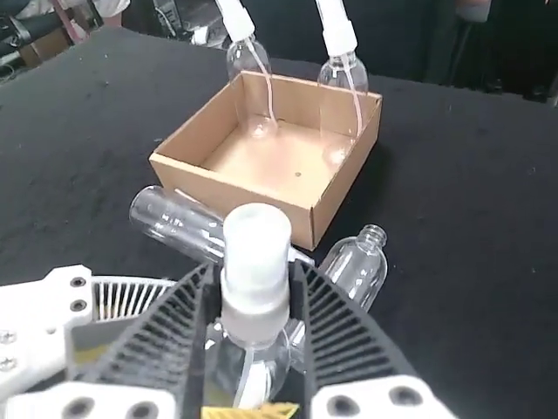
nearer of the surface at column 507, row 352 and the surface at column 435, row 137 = The surface at column 507, row 352.
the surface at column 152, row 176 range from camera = 368 mm.
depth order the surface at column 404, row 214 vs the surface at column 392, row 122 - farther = The surface at column 392, row 122.
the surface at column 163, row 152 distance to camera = 322 mm.
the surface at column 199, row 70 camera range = 469 mm.
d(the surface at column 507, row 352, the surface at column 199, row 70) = 409 mm.
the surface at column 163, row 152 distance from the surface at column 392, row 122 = 208 mm.
